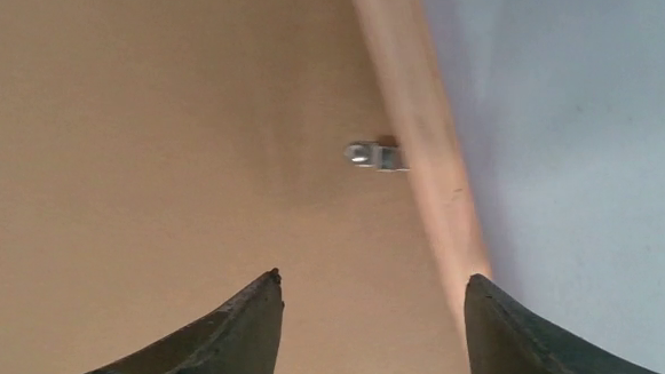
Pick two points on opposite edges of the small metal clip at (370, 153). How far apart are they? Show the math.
Actual span ≈ 1.9 cm
Opposite edges: (345, 150), (403, 159)
Span in the image = sqrt((403 - 345)^2 + (159 - 150)^2) = 59 px
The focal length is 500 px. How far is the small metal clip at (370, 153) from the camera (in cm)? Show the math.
Depth = focal length * actual span / span in the image = 500 * 1.9 / 59 = 16.1 cm
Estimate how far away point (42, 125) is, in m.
0.17
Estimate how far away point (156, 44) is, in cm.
14.7
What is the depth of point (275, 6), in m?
0.14
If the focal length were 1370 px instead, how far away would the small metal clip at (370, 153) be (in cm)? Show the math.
Depth = focal length * actual span / span in the image = 1370 * 1.9 / 59 = 44.1 cm
